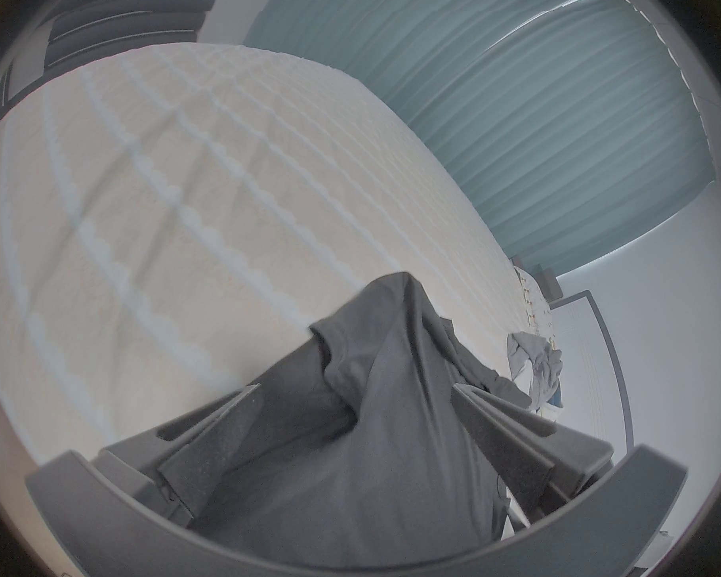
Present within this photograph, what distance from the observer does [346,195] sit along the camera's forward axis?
10.91 inches

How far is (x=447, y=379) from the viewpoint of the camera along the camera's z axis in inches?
10.13

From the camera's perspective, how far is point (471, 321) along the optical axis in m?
0.385

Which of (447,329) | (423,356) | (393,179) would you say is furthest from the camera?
(393,179)

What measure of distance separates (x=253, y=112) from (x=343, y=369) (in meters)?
0.362

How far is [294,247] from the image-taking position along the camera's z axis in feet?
0.627

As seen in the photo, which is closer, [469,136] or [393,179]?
[393,179]

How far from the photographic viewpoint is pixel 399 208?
0.367m

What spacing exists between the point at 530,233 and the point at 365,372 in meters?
1.741

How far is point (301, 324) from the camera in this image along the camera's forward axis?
16.8 cm

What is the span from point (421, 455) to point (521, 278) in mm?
1383

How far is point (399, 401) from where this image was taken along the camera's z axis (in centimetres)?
19.2

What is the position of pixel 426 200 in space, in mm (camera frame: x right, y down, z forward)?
(170, -225, 490)

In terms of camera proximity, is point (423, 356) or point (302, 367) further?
point (423, 356)

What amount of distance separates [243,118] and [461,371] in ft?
1.597

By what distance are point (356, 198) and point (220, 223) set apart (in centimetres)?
19.4

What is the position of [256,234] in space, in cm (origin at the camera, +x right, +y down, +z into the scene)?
(-9.4, -5.0, 17.0)

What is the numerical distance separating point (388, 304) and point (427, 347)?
0.271 ft

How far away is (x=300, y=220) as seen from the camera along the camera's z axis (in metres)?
0.208

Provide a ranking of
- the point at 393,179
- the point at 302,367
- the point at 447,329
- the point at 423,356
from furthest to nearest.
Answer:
the point at 393,179, the point at 447,329, the point at 423,356, the point at 302,367

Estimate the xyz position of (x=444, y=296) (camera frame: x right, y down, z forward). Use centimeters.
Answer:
(14.7, 1.3, 34.5)

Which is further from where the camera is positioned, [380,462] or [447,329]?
[447,329]

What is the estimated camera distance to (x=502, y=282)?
0.756 metres
